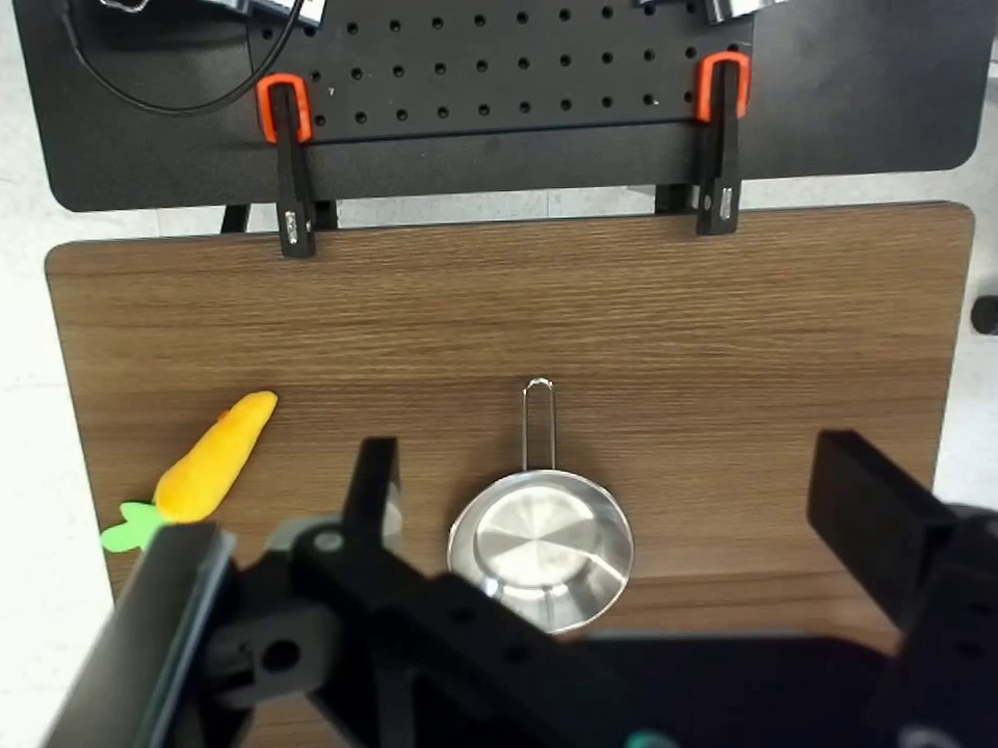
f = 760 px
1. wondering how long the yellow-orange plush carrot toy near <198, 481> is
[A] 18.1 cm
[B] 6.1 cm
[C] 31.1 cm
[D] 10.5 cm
[D] 10.5 cm
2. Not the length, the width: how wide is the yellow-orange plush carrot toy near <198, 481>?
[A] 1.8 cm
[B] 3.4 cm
[B] 3.4 cm
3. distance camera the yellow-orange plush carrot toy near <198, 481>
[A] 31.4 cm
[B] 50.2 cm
[B] 50.2 cm
